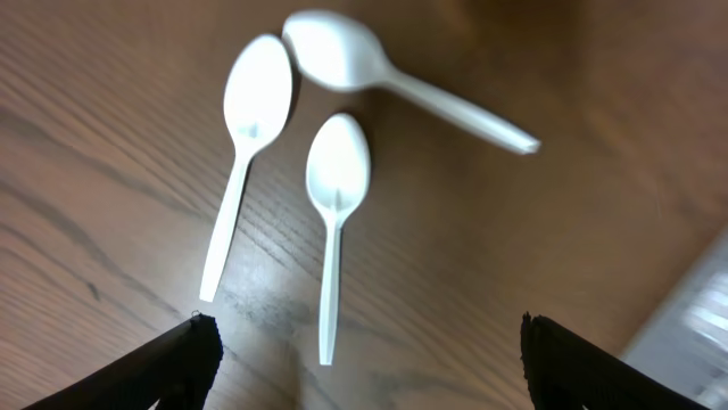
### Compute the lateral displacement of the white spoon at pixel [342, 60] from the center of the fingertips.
0.014 m left.

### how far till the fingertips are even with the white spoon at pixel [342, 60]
0.164 m.

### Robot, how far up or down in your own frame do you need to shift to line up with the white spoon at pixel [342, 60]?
0.053 m up.

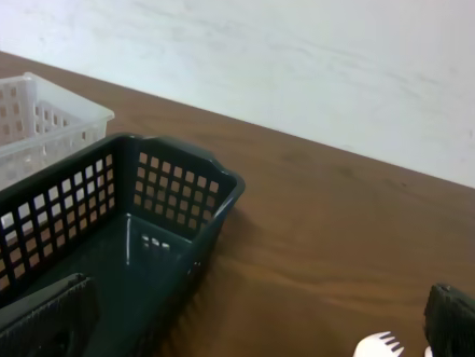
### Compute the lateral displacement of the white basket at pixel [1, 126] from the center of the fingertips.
0.271 m left.

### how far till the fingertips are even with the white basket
0.279 m.

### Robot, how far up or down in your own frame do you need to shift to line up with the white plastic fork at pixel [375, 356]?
0.174 m down.

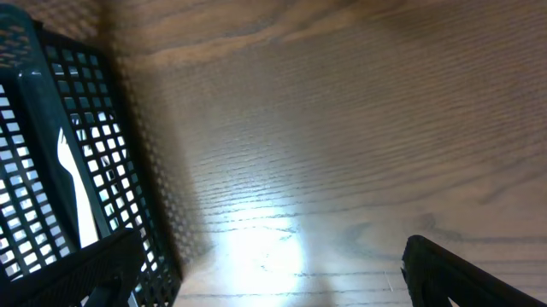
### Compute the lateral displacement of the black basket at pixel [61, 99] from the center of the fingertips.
0.145 m left.

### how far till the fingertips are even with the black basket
0.115 m.

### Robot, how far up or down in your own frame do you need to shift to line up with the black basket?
0.026 m up.

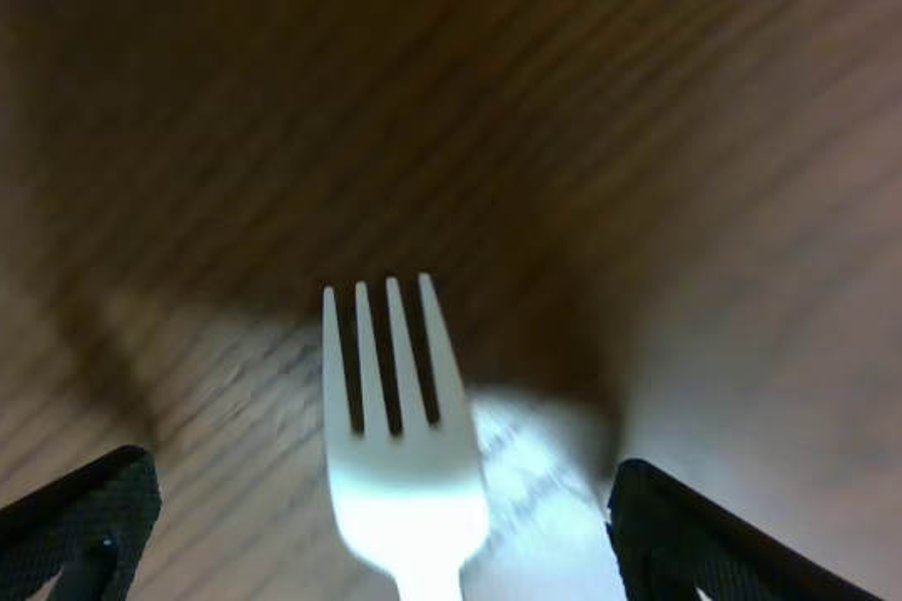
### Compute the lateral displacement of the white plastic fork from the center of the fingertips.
0.004 m right.

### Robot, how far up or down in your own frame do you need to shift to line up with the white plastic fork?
0.008 m up.

